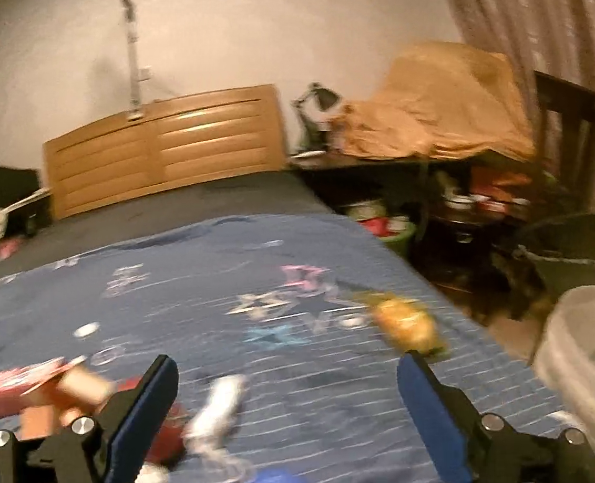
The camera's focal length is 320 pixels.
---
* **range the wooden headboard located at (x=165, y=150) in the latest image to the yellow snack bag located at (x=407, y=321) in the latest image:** 6 feet
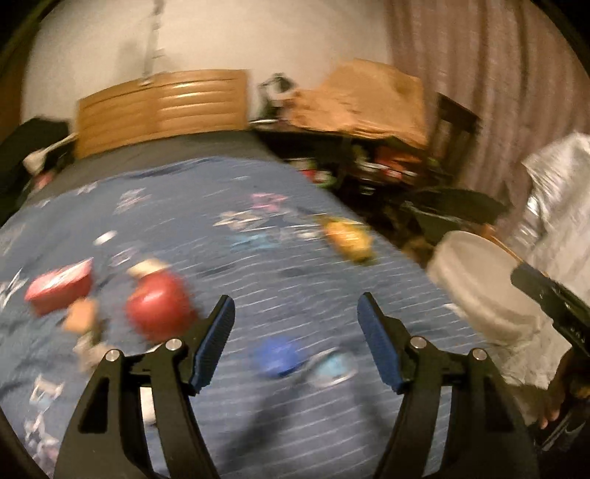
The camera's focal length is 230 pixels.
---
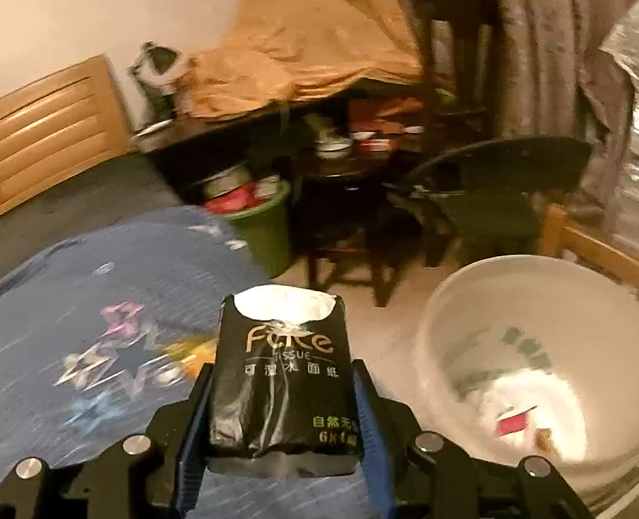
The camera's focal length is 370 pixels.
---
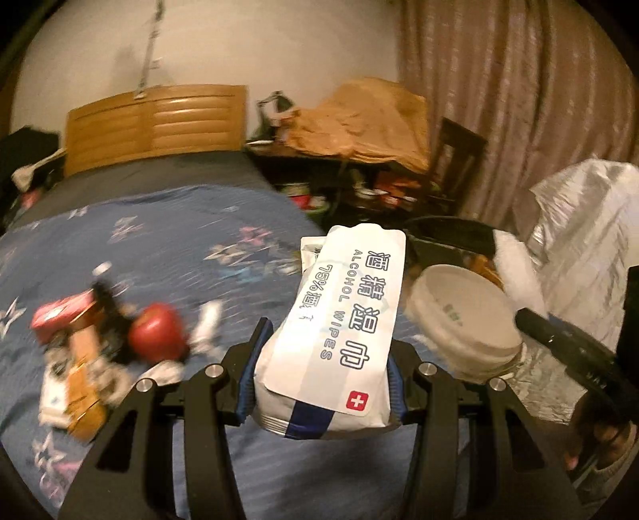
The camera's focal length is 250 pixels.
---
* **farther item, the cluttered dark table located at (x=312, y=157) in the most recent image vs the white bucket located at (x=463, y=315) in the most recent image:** The cluttered dark table
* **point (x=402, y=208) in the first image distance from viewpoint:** 5 feet
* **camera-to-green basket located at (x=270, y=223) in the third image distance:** 4 feet
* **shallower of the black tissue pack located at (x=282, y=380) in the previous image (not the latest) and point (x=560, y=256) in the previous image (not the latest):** The black tissue pack located at (x=282, y=380) in the previous image (not the latest)
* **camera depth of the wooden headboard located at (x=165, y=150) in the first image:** 6 feet
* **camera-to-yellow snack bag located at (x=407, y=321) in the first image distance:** 1 foot
